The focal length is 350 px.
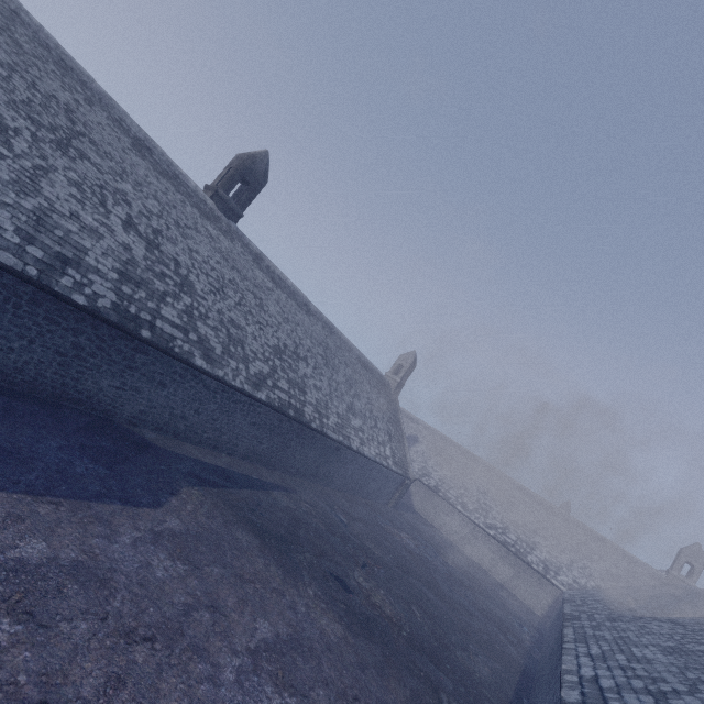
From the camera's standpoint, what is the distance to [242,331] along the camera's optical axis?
16125mm

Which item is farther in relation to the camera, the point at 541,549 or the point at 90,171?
the point at 541,549

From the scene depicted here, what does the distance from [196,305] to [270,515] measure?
852 cm

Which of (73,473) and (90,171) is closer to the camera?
(73,473)

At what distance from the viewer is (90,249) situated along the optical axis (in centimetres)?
1055

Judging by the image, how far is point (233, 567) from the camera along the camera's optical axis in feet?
29.1

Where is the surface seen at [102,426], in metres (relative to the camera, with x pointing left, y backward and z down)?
(7.73, -10.91, 2.30)

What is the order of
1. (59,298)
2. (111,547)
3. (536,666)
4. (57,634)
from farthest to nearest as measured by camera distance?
(536,666)
(59,298)
(111,547)
(57,634)

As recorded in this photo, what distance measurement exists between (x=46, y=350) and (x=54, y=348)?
17cm

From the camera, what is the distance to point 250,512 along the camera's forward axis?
480 inches

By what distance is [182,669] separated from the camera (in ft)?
18.5

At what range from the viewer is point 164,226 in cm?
1386

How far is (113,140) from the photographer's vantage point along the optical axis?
42.7ft

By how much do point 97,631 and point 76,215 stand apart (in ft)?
35.2

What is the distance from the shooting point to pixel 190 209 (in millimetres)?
15875

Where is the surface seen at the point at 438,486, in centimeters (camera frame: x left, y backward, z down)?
(-940, -3831, 1467)

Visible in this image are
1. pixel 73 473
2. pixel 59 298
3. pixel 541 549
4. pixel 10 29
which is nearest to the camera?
pixel 73 473

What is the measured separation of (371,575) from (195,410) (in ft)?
31.3

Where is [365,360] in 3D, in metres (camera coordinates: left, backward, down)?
(-1.19, -30.48, 0.71)

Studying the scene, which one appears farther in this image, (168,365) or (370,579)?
(370,579)

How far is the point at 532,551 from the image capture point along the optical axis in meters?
32.4

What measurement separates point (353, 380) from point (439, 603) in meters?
14.3

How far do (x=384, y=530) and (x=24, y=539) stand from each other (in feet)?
62.8
